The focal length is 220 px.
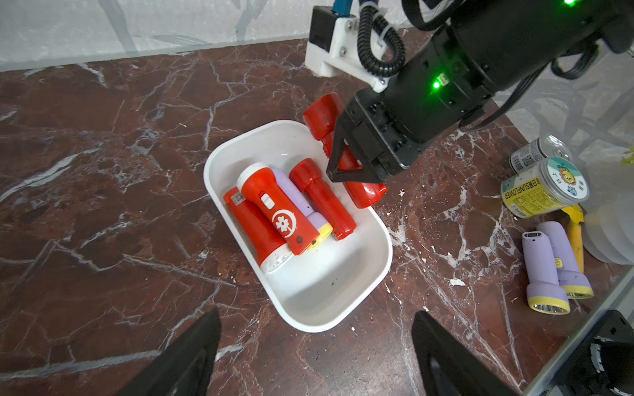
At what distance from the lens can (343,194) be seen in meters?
0.336

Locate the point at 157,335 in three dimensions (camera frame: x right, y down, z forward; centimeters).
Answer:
(-17.9, 14.7, 25.2)

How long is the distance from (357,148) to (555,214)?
538 millimetres

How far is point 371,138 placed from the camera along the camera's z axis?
0.547 feet

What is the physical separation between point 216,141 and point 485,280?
0.491 metres

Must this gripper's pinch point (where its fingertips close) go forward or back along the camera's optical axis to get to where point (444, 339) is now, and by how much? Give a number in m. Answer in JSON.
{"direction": "back", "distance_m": 0.020}

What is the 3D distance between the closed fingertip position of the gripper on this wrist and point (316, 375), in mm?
232

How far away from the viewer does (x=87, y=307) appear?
24.8 cm

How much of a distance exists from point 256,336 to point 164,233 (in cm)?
17.3

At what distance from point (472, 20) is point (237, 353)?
0.348 metres

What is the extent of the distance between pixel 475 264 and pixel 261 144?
0.398m

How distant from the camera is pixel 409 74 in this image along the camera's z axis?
158 millimetres

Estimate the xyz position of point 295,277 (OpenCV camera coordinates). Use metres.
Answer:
(-0.027, 0.104, 0.305)

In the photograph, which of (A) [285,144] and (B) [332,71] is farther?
(A) [285,144]

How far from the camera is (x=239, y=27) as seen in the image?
0.466 metres

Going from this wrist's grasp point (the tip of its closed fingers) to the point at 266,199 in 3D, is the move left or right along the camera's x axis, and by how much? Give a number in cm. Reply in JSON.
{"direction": "left", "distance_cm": 6.0}

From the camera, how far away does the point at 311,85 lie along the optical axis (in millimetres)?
454

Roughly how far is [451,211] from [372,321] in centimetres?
24.2

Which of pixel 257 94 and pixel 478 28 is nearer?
pixel 478 28

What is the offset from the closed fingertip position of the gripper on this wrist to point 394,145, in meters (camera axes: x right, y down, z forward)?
(0.059, -0.086, 0.070)

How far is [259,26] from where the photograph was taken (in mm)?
482

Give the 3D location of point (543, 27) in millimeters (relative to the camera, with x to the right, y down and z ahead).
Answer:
(111, -77, 108)

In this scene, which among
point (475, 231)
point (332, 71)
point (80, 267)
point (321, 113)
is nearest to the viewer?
point (332, 71)

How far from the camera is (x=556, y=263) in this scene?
1.244ft

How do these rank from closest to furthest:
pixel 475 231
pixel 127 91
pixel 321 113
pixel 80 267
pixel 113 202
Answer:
pixel 321 113 < pixel 80 267 < pixel 113 202 < pixel 127 91 < pixel 475 231

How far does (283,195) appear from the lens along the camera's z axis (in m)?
0.277
